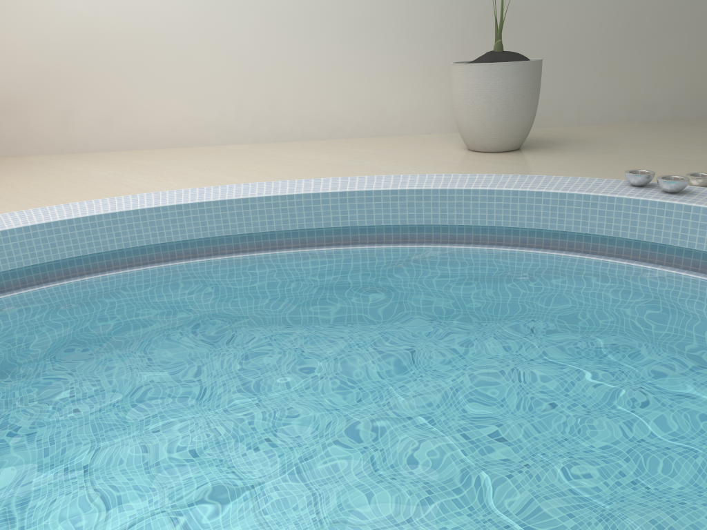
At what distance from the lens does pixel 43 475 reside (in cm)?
171

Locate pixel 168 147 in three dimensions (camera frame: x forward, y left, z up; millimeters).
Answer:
(5594, 1687, 1075)

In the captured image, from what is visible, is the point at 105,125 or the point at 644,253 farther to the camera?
the point at 105,125

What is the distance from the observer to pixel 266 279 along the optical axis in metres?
3.05

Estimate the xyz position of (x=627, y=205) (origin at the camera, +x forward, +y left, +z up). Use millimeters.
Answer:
(2909, -1301, 280)

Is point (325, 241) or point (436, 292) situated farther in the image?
point (325, 241)

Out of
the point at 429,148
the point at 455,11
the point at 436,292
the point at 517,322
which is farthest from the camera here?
the point at 455,11

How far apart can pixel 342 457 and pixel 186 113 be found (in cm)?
448

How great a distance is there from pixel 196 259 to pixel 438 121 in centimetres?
301

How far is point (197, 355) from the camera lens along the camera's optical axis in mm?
2333

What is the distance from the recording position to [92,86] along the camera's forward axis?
5.40 meters

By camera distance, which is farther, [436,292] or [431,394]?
[436,292]

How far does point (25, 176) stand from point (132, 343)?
289cm

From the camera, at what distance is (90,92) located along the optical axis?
542 cm

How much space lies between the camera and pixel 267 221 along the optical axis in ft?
11.0

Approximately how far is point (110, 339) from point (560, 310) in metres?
1.86

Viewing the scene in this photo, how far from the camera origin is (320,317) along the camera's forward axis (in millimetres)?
2606

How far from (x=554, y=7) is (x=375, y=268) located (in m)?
3.47

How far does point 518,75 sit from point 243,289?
2.57 m

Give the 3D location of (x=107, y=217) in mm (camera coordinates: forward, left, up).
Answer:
(3142, 1263, 243)

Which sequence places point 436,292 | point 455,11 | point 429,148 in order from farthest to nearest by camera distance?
1. point 455,11
2. point 429,148
3. point 436,292

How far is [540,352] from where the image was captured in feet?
7.29

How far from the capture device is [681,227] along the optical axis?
109 inches
